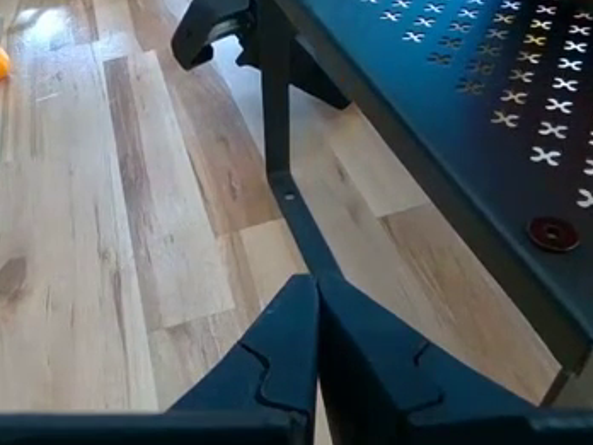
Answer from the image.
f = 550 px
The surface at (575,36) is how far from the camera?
0.168 m
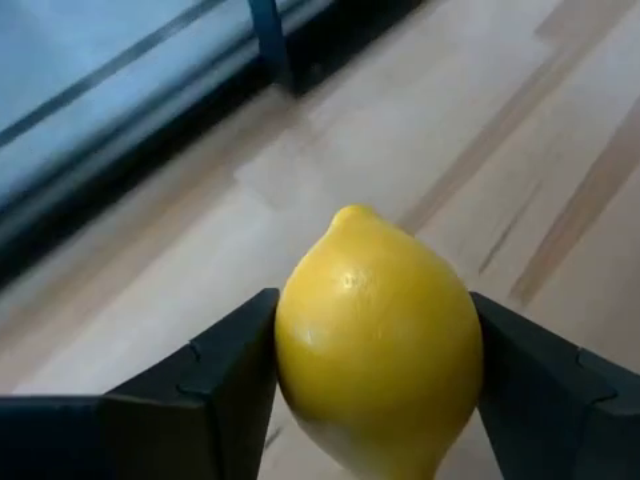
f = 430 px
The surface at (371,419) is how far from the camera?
0.077 m
